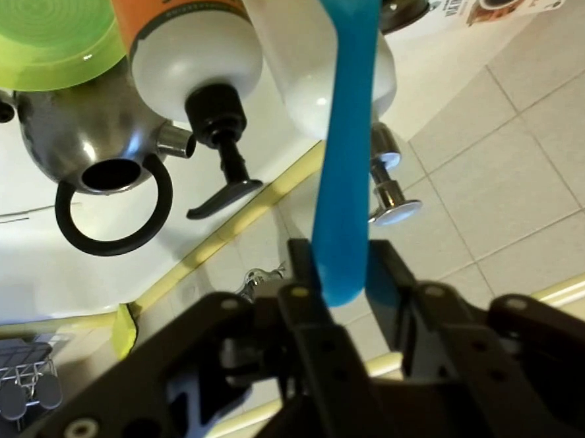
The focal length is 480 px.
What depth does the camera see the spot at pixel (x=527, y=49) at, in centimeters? 50.5 cm.
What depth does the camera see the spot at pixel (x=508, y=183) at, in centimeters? 51.4 cm.
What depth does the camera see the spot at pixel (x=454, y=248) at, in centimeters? 55.0 cm.
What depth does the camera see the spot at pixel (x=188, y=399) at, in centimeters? 9.9 cm.
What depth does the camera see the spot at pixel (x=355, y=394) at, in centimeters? 8.3 cm.
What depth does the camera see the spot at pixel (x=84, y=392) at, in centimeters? 8.7 cm.
